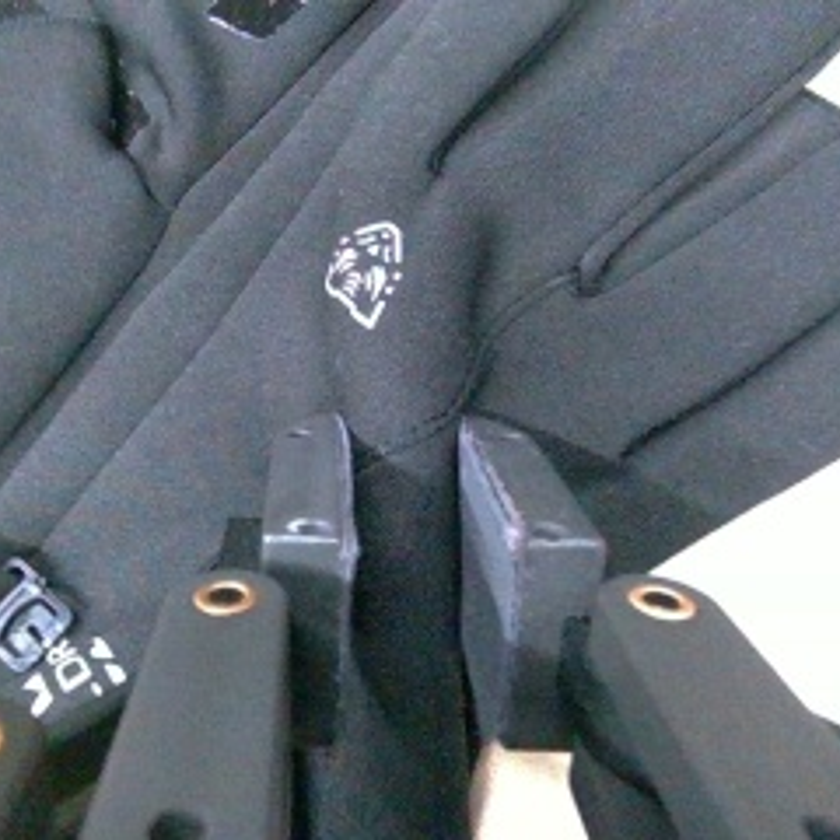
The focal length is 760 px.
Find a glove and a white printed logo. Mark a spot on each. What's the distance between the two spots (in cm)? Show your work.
Glove: at (488, 197), depth ≈ 9.5 cm
White printed logo: at (365, 271), depth ≈ 9.4 cm
Offset across the image ≈ 1.8 cm
Depth offset = 9.5 − 9.4 = 0.1 cm
Distance = √(offset across the image² + depth offset²) = √(1.8² + 0.1²) = 1.8 cm
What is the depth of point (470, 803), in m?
0.09
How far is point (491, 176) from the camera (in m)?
0.10
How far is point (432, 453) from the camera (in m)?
0.09
